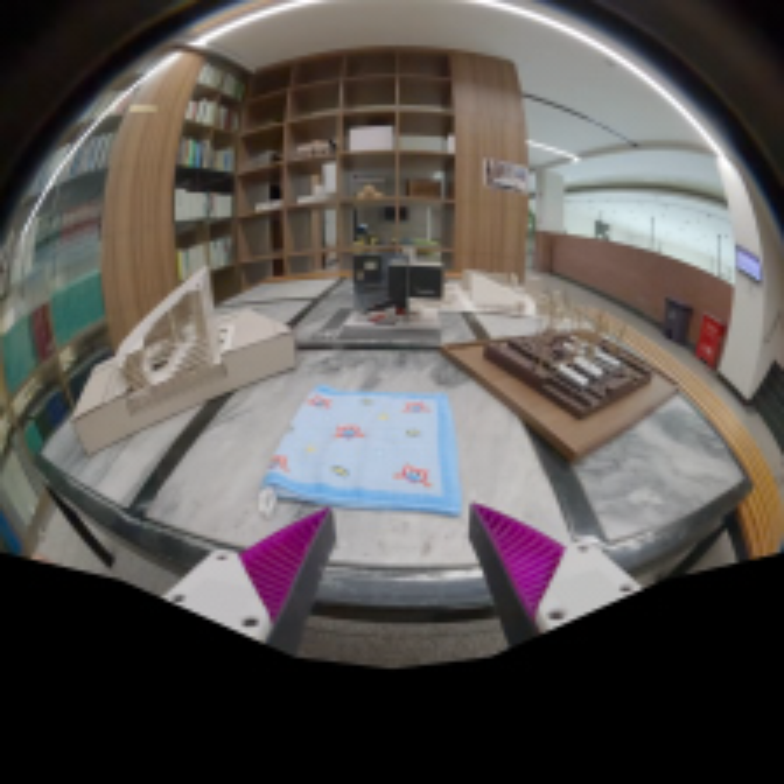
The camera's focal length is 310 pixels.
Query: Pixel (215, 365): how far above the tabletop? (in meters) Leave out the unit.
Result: 0.065
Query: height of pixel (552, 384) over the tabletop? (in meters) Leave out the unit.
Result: 0.027
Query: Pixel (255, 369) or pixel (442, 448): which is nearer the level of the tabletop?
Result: pixel (442, 448)
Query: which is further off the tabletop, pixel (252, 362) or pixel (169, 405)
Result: pixel (252, 362)
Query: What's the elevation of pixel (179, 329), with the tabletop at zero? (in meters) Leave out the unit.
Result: 0.143
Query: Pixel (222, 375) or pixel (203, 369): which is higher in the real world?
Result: pixel (203, 369)
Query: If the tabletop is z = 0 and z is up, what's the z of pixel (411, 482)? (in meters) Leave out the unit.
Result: 0.000
